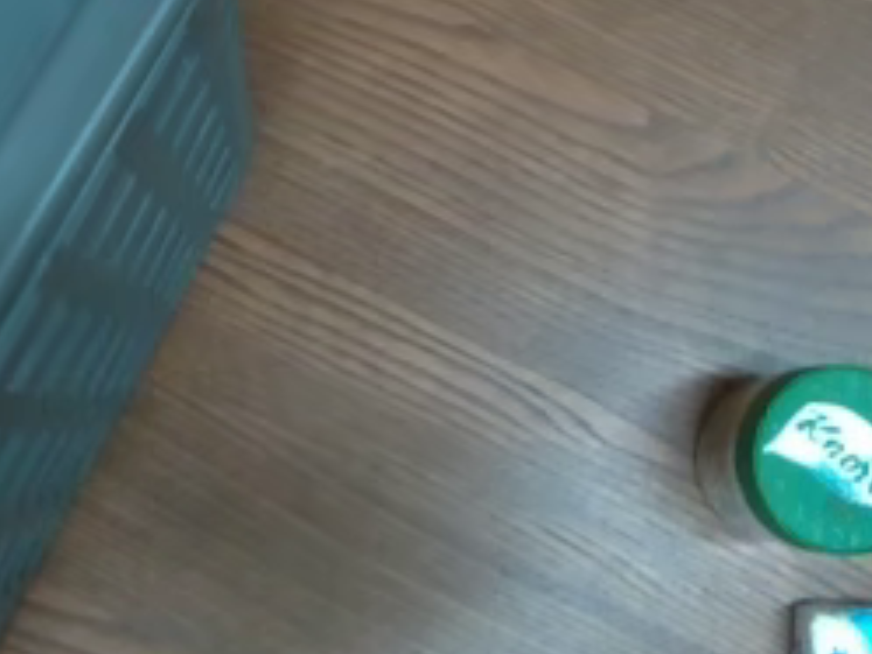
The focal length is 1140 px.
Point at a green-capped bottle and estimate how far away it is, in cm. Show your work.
Position in the image: (821, 452)
Opposite edges: (817, 368), (817, 550)
Size in pixels = 550 - 368 = 182 px
Actual size ≈ 6.2 cm
Depth = focal length * actual size / size in pixels = 1140 * 6.2 / 182 = 38.8 cm
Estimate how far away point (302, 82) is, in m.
0.480
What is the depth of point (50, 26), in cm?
45.0
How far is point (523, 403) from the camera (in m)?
0.469
